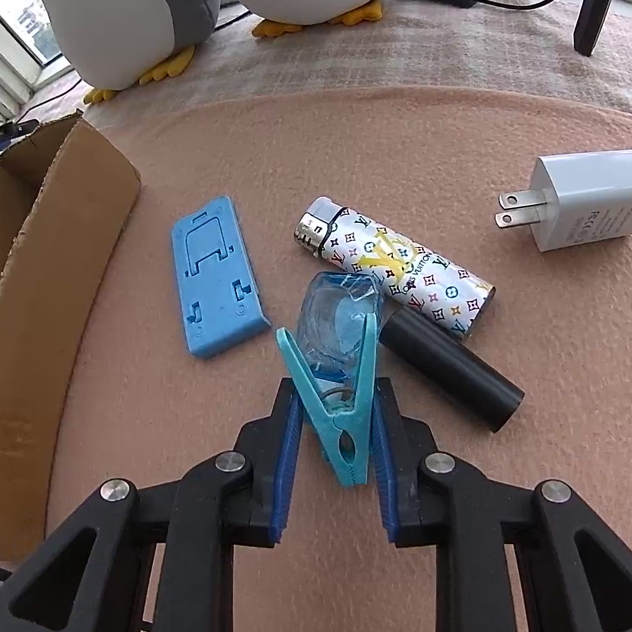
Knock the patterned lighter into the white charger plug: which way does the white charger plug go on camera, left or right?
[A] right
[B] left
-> A
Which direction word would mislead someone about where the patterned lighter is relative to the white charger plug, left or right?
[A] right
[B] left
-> A
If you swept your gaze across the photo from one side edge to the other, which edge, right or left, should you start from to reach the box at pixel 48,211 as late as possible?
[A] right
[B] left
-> A
